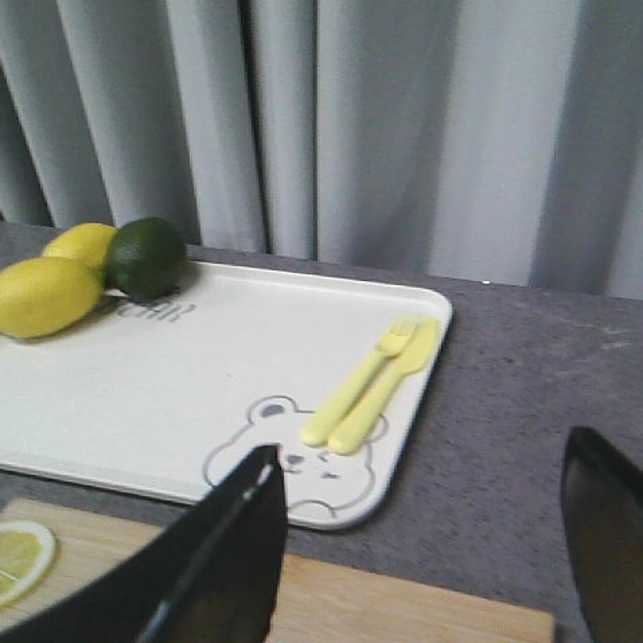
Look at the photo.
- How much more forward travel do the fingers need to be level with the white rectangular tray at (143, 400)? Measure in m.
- Approximately 0.340 m.
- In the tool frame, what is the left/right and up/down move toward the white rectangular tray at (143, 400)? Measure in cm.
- Shift 20.9 cm to the left and 17.0 cm down.
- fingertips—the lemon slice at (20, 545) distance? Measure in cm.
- 35.4 cm away.
